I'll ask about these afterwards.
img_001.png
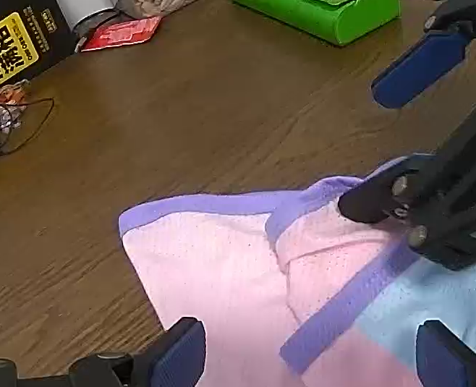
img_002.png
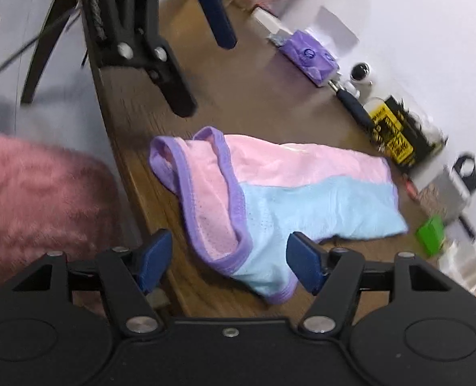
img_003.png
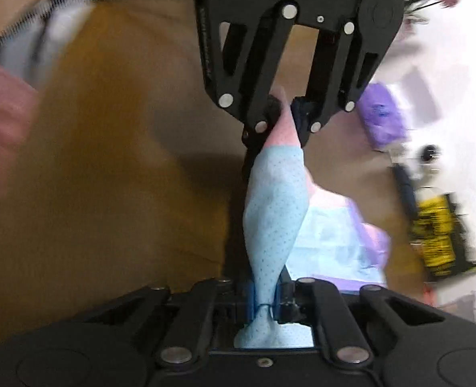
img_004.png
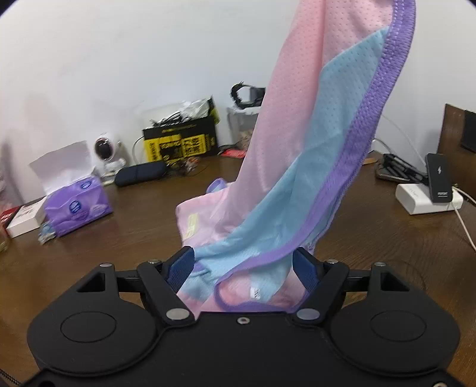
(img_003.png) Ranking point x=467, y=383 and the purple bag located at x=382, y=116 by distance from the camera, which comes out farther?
The purple bag located at x=382, y=116
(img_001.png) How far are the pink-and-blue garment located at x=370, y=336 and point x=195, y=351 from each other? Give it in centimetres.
7.3 centimetres
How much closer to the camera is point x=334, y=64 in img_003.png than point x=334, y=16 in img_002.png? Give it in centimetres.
45.4 centimetres
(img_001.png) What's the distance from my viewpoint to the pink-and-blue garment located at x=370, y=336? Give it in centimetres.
18.0 centimetres
